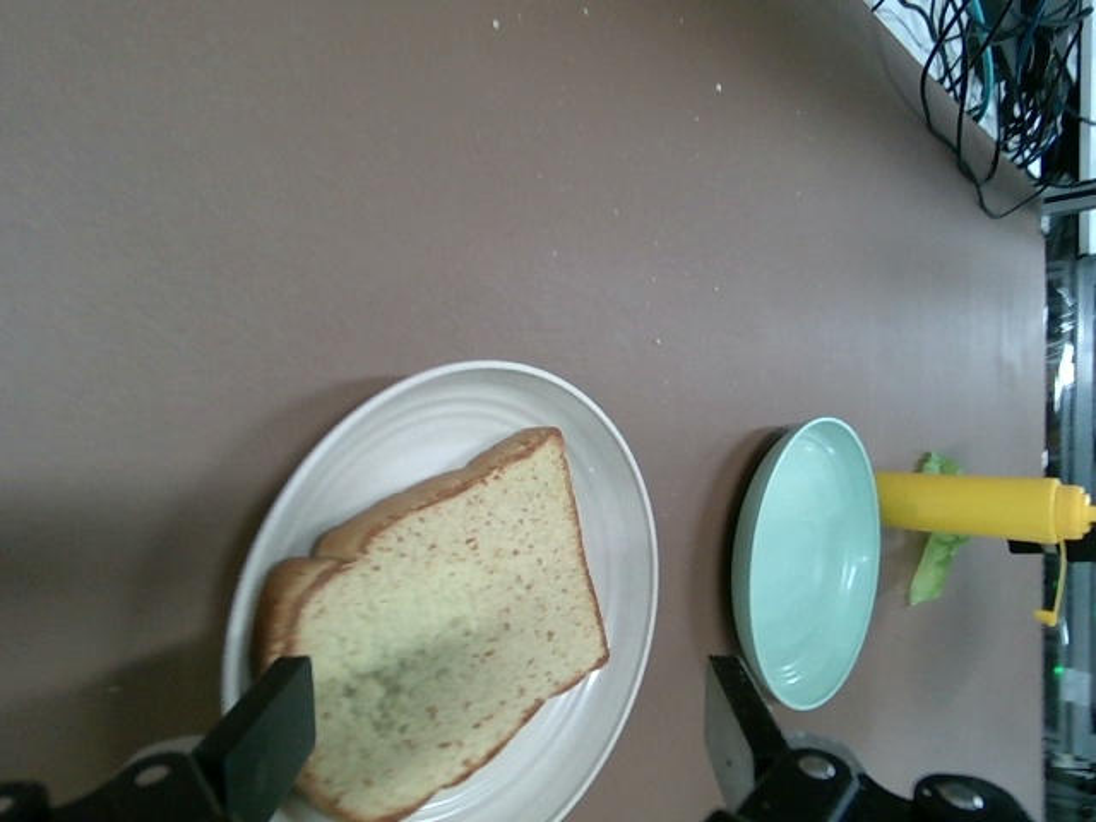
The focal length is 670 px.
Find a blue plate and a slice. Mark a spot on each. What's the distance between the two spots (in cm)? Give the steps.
Blue plate: at (805, 565), depth ~ 48.9 cm
Slice: at (442, 612), depth ~ 24.9 cm
Difference in the image plane ~ 23.1 cm
Depth difference = 48.9 - 24.9 = 24.0 cm
Total distance = sqrt(difference in the image plane**2 + depth difference**2) = sqrt(23.1**2 + 24.0**2) = 33.3 cm
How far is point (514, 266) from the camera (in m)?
0.297
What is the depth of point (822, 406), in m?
0.517
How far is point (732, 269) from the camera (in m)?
0.423
